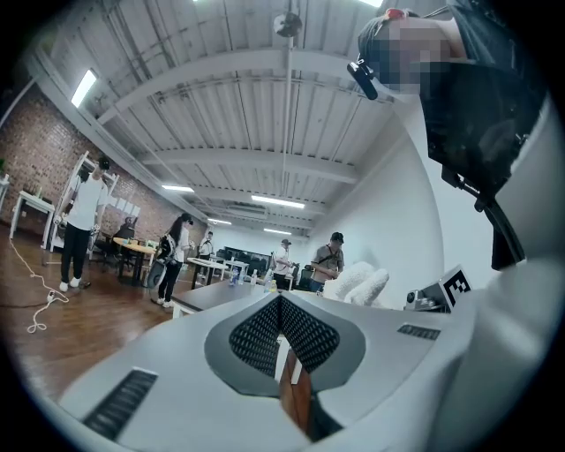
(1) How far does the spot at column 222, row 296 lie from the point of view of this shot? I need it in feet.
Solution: 3.3 ft
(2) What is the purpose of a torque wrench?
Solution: A torque wrench is used to tighten a fastener to a specified torque.
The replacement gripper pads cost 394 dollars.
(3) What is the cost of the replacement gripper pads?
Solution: 394 dollars
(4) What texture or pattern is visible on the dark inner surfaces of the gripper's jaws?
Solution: The dark inner surfaces have a mesh-like pattern of small repeated openings or dimples.
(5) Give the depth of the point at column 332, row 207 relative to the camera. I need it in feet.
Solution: 11.6 ft
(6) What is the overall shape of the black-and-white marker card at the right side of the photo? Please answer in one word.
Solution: Square
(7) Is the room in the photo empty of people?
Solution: No, several people are present in the room.
